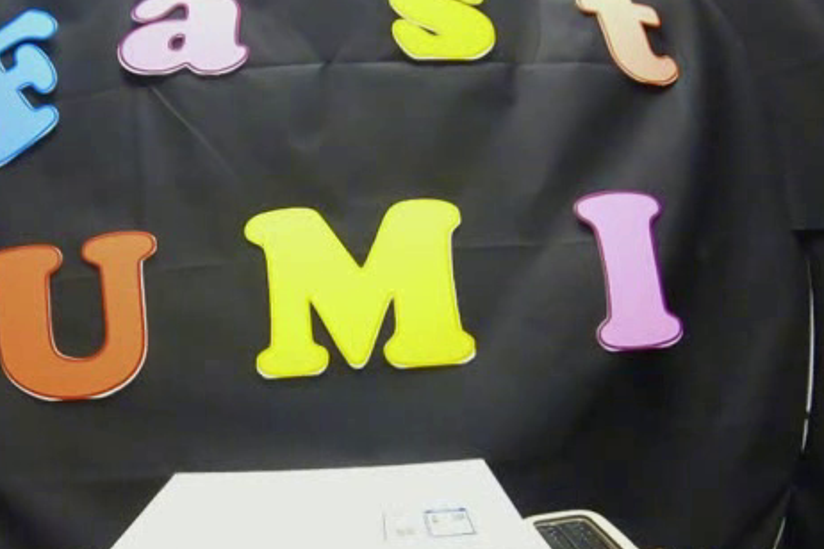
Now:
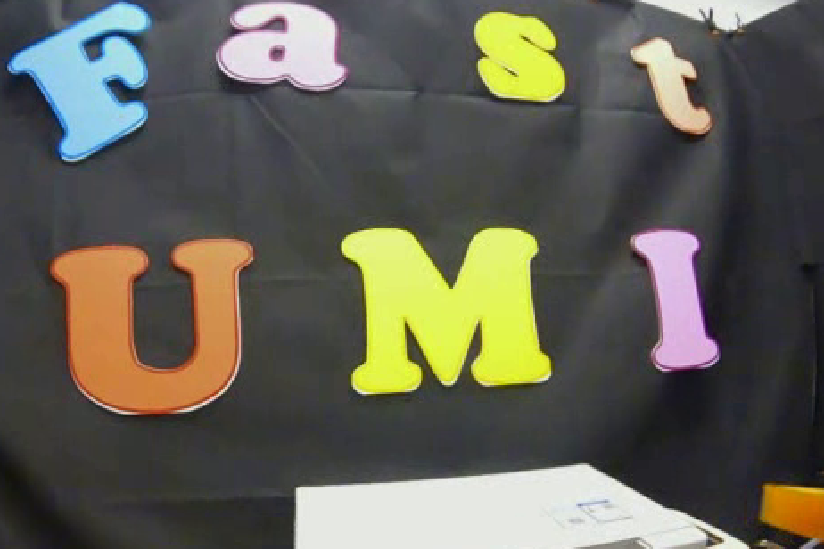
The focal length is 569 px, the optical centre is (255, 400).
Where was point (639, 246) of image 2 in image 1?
[584, 213]
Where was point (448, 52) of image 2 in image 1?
[360, 19]
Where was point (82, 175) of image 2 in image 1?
[4, 180]
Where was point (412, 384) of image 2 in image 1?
[319, 367]
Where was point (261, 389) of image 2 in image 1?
[175, 374]
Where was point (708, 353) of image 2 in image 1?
[669, 331]
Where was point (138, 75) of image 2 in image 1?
[48, 80]
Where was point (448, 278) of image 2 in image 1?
[358, 257]
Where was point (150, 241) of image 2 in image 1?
[64, 238]
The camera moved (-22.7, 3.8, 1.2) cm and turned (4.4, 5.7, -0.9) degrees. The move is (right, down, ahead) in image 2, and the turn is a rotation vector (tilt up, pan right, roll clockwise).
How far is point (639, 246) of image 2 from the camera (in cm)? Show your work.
Same point in image 1: (584, 213)
Lens distortion: too large to triangulate
Depth by eye ≈ 81.0 cm
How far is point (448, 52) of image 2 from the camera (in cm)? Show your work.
Same point in image 1: (360, 19)
Lens distortion: too large to triangulate
Depth by eye ≈ 78.7 cm
